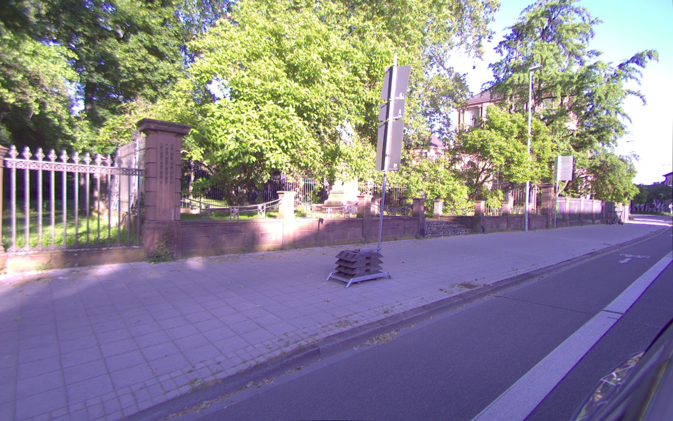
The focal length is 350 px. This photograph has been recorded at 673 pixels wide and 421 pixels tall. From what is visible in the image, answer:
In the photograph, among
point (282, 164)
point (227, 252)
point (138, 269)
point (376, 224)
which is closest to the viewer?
point (138, 269)

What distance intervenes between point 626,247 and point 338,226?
11.6 meters

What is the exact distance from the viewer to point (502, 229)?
17550mm

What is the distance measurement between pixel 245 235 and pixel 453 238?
26.6ft

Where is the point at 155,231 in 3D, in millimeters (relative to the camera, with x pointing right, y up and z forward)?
(-3511, -483, 6900)

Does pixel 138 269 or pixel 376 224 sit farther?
pixel 376 224

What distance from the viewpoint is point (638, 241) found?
16239mm

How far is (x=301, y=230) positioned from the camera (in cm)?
943

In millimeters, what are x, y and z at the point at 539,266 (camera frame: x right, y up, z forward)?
(4826, -1352, 8107)

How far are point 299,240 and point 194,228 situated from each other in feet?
9.29

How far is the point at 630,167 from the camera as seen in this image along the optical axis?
34.9 meters

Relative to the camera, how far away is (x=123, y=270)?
239 inches

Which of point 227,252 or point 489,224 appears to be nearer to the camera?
point 227,252

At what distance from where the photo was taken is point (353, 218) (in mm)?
10714

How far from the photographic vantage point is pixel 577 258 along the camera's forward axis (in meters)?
9.76

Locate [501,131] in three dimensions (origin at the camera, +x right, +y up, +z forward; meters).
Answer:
(9.45, 4.04, 19.46)

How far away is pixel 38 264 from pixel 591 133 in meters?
33.5

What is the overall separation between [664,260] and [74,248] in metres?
14.3

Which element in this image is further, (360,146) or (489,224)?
(489,224)

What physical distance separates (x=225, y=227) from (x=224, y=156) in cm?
159

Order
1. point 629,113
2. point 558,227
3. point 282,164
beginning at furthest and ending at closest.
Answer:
1. point 629,113
2. point 558,227
3. point 282,164

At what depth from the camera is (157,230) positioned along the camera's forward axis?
22.7 feet

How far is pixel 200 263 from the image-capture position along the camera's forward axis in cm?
687
